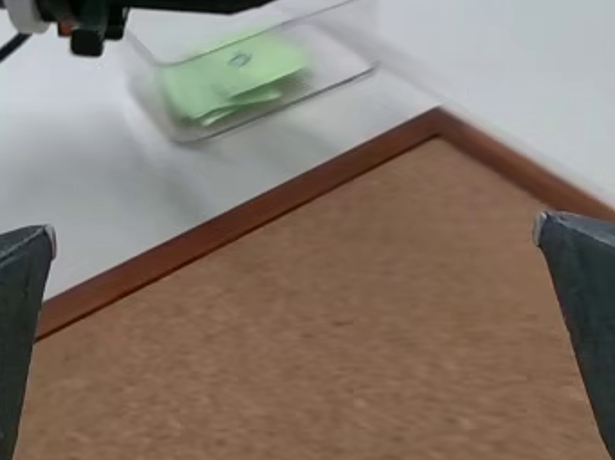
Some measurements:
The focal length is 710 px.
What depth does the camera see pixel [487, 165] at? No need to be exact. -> 14 in
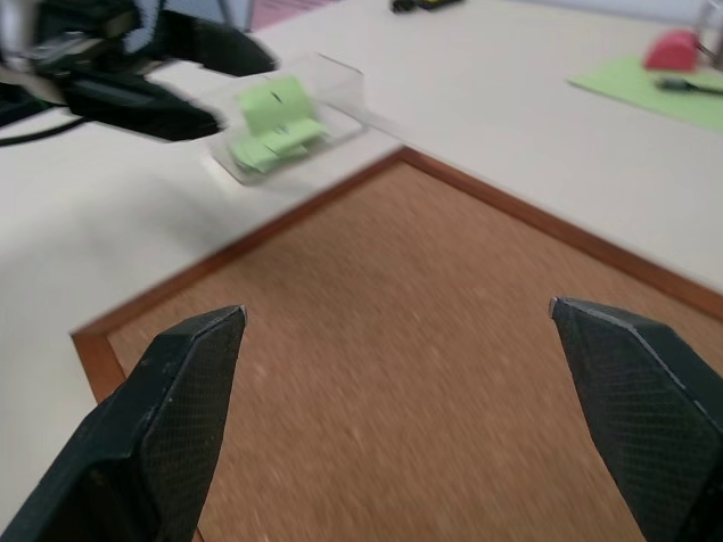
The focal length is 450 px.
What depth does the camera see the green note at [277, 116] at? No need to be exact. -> 17 in
